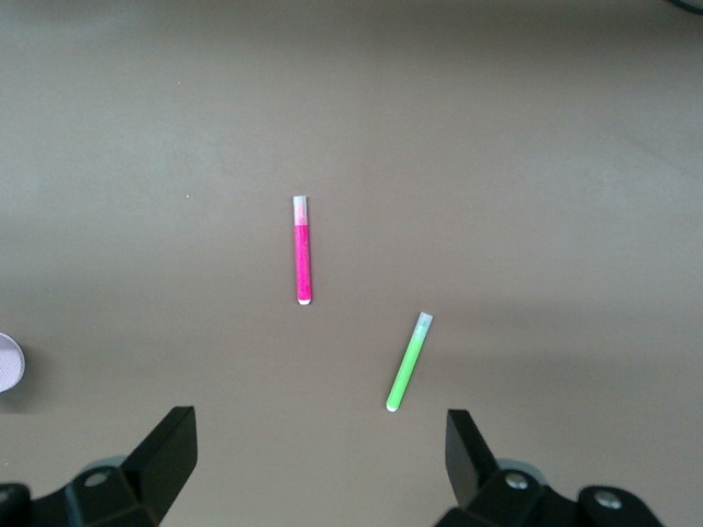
Which one is less deep in the scene, point <484, 433> or point <483, 494>?
Answer:
Point <483, 494>
How much distance separates the camera from point <644, 153>?
Answer:
Approx. 500 millimetres
please estimate depth for point <31, 337>
Answer:
Approx. 548 millimetres
What's the z-distance of point <266, 100> from the camera?
Answer:
Approx. 507 millimetres
How far off is point <685, 458> from whoever took this picture?
Answer:
Approx. 539 millimetres
